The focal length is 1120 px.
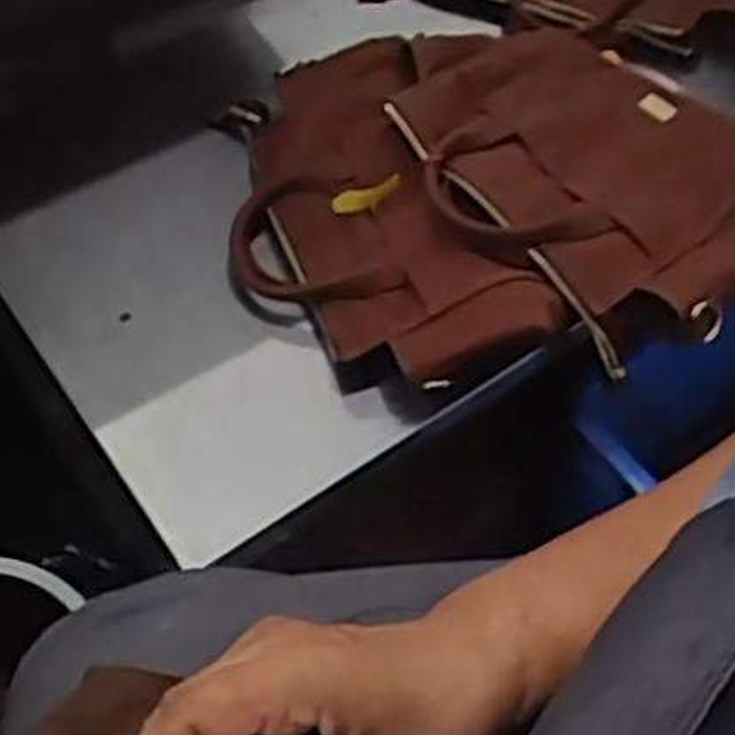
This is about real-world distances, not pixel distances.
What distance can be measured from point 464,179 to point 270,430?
219mm

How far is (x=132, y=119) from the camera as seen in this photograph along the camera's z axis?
1.106 metres

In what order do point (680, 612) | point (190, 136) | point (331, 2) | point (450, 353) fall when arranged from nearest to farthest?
point (680, 612)
point (450, 353)
point (190, 136)
point (331, 2)

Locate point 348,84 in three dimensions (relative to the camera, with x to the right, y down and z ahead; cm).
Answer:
(-1.5, -21.8, 85.1)

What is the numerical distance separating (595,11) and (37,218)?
48.0cm

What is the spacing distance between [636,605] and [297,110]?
614 millimetres

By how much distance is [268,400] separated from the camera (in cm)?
76.2

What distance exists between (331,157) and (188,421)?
227 millimetres

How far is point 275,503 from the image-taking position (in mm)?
713

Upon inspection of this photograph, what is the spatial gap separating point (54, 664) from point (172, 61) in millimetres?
650

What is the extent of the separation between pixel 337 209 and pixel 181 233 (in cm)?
14.6

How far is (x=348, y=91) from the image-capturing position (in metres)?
0.846

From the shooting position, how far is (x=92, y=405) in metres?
0.819

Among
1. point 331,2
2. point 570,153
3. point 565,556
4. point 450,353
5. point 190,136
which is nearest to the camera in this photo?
point 565,556

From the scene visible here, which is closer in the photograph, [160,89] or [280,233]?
[280,233]

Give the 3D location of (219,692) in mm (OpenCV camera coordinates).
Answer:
(-46, 102, 361)

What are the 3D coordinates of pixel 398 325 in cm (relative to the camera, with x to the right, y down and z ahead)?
(2.1, -2.8, 73.8)

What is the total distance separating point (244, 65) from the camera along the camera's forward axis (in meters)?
1.081

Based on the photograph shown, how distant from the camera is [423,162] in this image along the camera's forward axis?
0.780 m

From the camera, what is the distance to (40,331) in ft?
2.632

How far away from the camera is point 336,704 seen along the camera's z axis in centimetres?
36.8

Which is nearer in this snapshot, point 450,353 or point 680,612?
point 680,612
